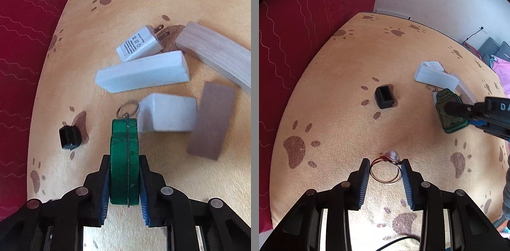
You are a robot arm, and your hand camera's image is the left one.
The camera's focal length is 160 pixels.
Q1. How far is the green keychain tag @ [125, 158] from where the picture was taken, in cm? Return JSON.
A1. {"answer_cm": 10.3}

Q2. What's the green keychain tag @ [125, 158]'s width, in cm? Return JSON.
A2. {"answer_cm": 1.9}

